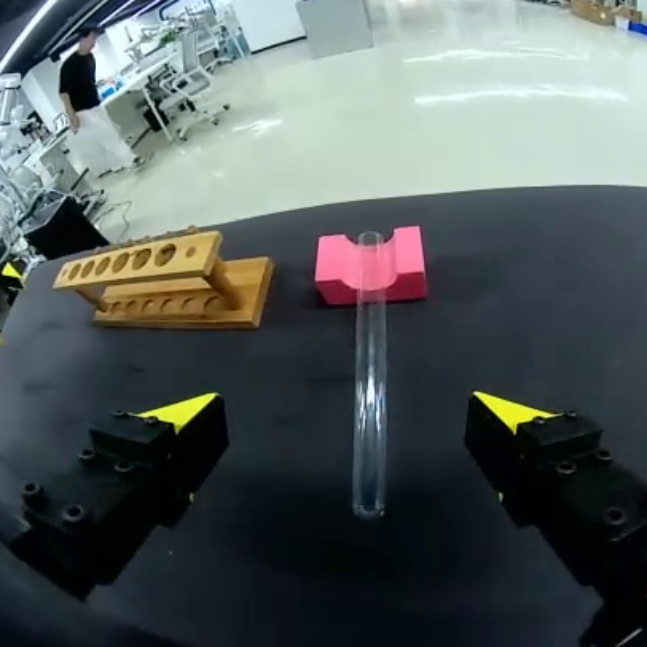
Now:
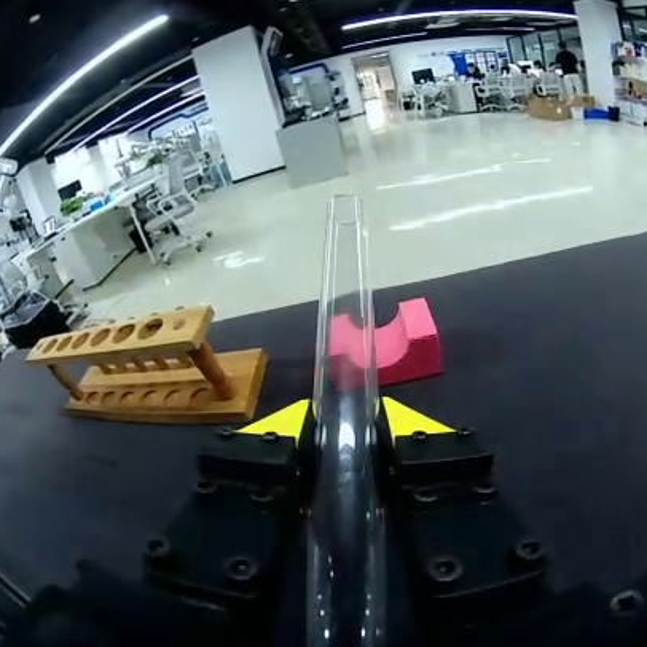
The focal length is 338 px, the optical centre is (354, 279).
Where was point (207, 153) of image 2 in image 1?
[223, 26]
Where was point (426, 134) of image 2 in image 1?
[459, 13]
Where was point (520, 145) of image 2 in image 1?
[557, 40]
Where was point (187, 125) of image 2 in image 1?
[200, 0]
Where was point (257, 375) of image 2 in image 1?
[263, 283]
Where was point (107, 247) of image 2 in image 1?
[122, 129]
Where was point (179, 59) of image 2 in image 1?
out of view
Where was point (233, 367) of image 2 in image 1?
[242, 275]
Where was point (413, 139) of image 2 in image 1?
[445, 16]
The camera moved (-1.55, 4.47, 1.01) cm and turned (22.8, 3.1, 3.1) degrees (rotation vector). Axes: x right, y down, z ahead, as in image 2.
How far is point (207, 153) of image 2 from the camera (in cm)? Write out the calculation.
Same point in image 1: (223, 26)
Lens distortion: too large to triangulate
Depth by eye ≈ 485.4 cm
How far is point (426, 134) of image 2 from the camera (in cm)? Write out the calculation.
Same point in image 1: (459, 13)
Lens distortion: too large to triangulate
Depth by eye ≈ 465.0 cm
